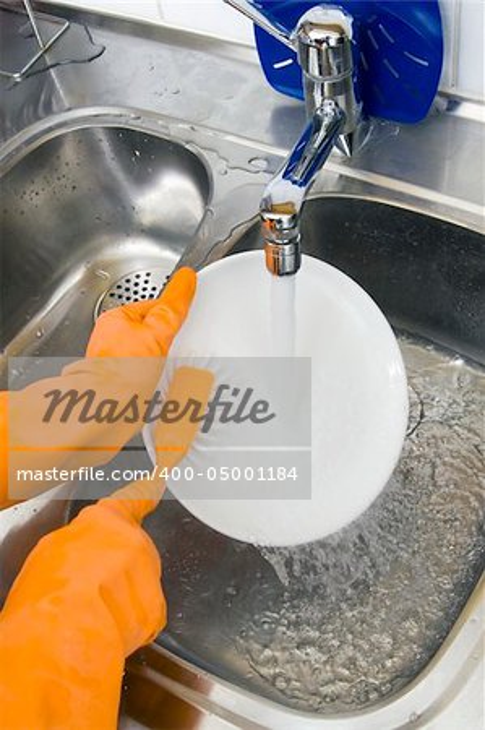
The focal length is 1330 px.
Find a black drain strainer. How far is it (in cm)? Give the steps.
Position in the image: (133, 289)
Opposite edges: (96, 307), (171, 270)
Span in the image = sqrt((171 - 96)^2 + (307 - 270)^2) = 84 px
True span ≈ 9.1 cm
Depth = focal length * true span / span in the image = 1330 * 9.1 / 84 = 144.1 cm
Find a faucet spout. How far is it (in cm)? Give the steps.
Position in the image: (297, 188)
Opposite edges: (268, 270), (330, 99)
Span in the image = sqrt((330 - 268)^2 + (270 - 99)^2) = 182 px
True span ≈ 15.1 cm
Depth = focal length * true span / span in the image = 1330 * 15.1 / 182 = 110.3 cm
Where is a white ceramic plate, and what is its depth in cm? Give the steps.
Position in the image: (336, 391)
Opposite edges: (258, 252), (320, 537)
Span in the image = sqrt((320 - 258)^2 + (537 - 252)^2) = 292 px
True span ≈ 26.2 cm
Depth = focal length * true span / span in the image = 1330 * 26.2 / 292 = 119.3 cm
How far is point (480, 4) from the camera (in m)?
1.189
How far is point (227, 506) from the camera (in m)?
1.177
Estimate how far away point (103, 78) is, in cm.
144.9
